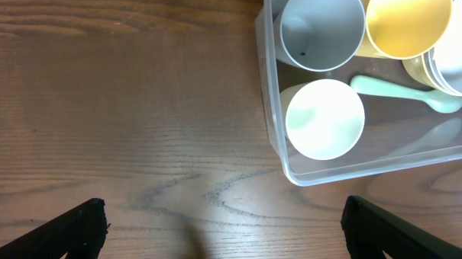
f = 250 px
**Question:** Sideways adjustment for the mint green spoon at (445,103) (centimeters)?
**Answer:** Right: 29 centimeters

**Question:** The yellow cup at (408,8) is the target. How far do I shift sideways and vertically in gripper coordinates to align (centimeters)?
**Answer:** Right: 18 centimeters and up: 7 centimeters

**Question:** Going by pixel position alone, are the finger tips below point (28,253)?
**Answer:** No

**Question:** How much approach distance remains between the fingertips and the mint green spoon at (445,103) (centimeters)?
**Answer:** Around 22 centimeters

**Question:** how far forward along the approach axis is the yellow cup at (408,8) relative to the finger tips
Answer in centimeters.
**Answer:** Around 19 centimeters

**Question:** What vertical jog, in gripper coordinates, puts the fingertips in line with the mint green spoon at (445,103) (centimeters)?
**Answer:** Down: 4 centimeters

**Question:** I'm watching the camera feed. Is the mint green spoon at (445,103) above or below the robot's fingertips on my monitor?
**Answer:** Above

